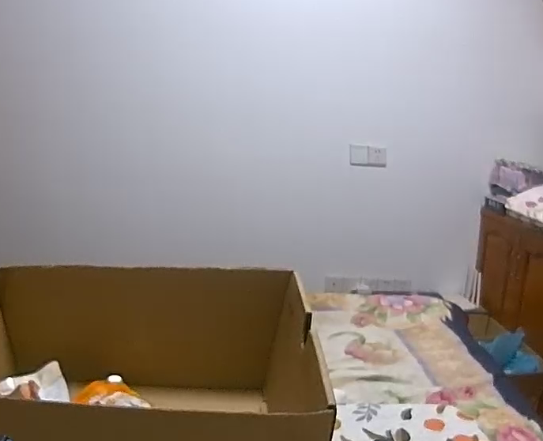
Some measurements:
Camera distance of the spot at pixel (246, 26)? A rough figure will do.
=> It's roughly 7 ft from the lens.
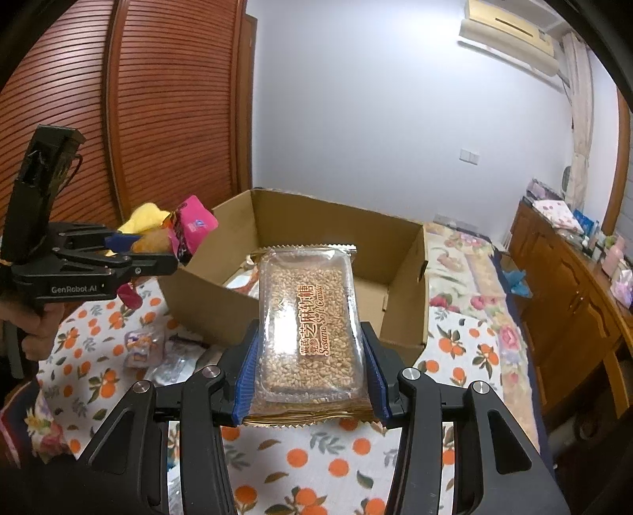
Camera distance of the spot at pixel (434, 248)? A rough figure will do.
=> It's roughly 4 ft from the lens.
